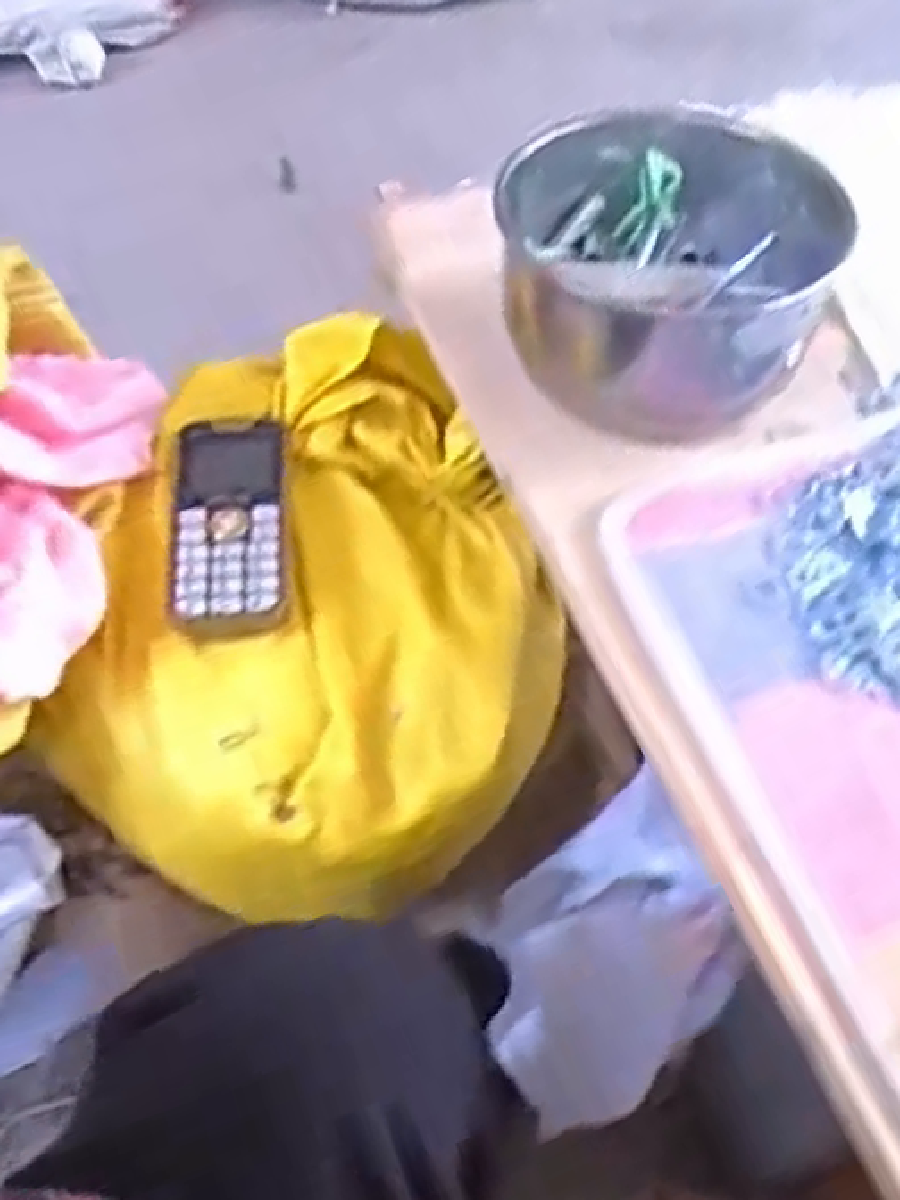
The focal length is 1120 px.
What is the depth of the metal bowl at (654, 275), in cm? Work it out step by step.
Opposite edges: (494, 221), (859, 223)
Real size ~ 18.0 cm
Size in pixels = sqrt((859 - 494)**2 + (223 - 221)**2) = 365 px
Distance from the camera = focal length * real size / size in pixels = 1120 * 18.0 / 365 = 55.2 cm
